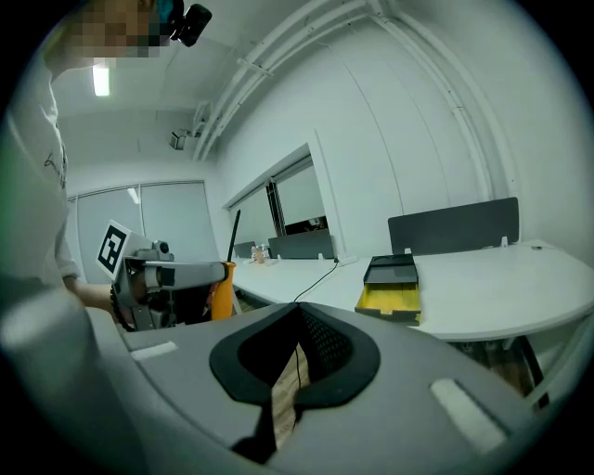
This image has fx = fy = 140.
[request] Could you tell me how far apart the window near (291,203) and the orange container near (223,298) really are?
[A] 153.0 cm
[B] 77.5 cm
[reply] [A] 153.0 cm
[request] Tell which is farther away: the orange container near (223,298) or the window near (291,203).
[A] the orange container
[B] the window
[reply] [B] the window
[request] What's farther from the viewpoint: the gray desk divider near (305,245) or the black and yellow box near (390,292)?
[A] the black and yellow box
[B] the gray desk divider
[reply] [B] the gray desk divider
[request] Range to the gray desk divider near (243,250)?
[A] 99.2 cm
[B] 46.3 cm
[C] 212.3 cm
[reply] [C] 212.3 cm
